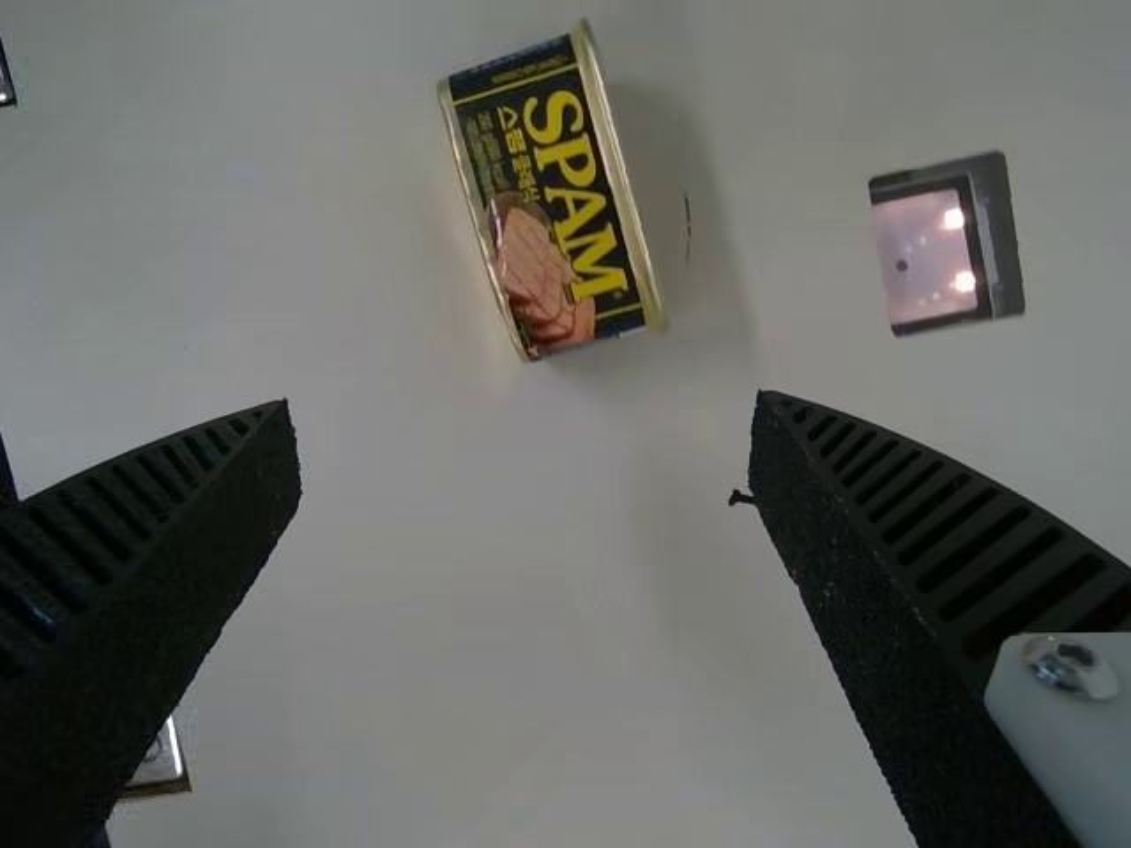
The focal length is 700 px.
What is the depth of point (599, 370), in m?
0.274
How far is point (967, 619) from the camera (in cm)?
6.9
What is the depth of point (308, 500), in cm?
28.3
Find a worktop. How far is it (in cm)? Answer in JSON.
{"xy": [444, 585], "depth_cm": 28.4}
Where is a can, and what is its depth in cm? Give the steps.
Pixel: (552, 202)
Opposite edges: (511, 56), (592, 340)
Apparent span = sqrt((592 - 511)^2 + (340 - 56)^2) = 295 px
Real span: about 9.2 cm
Distance = focal length * real span / apparent span = 700 * 9.2 / 295 = 21.8 cm
